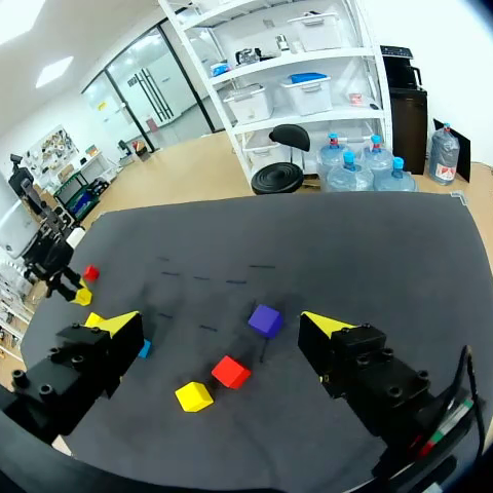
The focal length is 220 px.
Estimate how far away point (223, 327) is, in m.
0.29
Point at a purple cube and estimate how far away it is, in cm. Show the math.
Location: (264, 319)
Opposite edges: (258, 332), (273, 309)
Span in the image = √((273 − 258)² + (332 − 309)²) = 27 px
Actual span ≈ 3.3 cm
Depth = focal length × actual span ÷ span in the image = 220 × 3.3 ÷ 27 = 26.9 cm
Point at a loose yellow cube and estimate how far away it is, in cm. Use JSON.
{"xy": [194, 395], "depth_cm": 20.7}
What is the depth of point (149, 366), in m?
0.29
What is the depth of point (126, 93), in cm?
319.7
